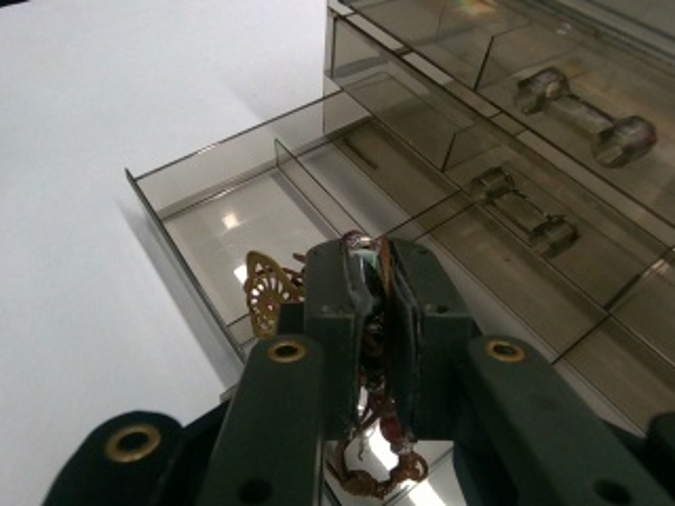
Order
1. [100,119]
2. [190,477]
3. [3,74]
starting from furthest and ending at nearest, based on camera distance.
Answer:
[3,74] > [100,119] > [190,477]

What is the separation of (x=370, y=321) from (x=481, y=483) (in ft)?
0.119

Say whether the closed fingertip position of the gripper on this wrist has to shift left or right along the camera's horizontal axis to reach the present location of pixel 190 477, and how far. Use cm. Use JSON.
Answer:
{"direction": "left", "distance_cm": 2.5}

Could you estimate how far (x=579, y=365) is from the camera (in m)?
0.171

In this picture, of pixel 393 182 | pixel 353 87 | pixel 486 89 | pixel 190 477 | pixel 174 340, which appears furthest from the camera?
pixel 393 182

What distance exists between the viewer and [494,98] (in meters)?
0.143

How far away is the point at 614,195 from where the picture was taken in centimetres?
12.4

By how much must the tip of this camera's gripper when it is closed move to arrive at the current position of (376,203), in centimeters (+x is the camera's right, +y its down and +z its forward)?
(1.2, -3.0, 10.4)

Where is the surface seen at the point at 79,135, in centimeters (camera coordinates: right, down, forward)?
(-13.6, -6.2, 23.7)

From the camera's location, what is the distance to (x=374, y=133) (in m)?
0.244

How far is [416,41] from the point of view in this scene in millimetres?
161

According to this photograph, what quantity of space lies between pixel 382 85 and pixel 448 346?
0.441ft

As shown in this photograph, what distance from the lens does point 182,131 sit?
242 mm

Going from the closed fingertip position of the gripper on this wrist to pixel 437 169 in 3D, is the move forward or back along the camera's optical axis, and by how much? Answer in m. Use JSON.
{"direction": "forward", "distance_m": 0.063}

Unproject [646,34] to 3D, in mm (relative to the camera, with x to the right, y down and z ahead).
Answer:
(72, -51, 108)

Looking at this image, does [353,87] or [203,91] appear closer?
[353,87]

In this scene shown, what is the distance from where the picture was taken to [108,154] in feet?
0.750

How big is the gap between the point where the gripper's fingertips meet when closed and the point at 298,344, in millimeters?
43

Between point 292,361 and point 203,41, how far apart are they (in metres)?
0.288

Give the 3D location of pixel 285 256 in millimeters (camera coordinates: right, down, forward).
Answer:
(-22, 1, 196)

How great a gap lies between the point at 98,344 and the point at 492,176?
6.00 inches

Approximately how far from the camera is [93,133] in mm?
239

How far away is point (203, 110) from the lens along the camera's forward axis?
254 mm

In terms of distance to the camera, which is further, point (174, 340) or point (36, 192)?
point (36, 192)

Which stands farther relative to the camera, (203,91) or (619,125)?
(203,91)

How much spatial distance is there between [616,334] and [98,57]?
0.317m

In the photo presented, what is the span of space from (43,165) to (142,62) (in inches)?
3.84
